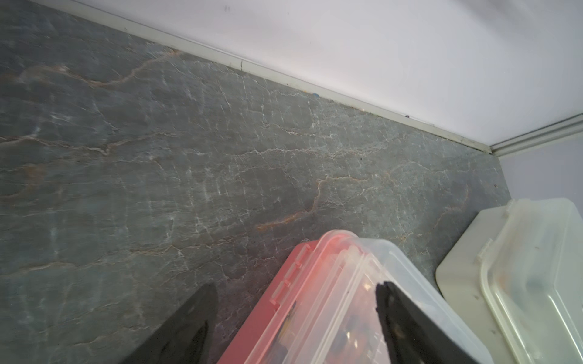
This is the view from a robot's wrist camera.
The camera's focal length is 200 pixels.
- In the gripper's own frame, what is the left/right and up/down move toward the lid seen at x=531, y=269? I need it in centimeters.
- Right 28.8 centimeters, down 11.5 centimeters
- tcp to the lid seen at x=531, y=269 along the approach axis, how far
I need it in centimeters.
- 11.1 centimeters
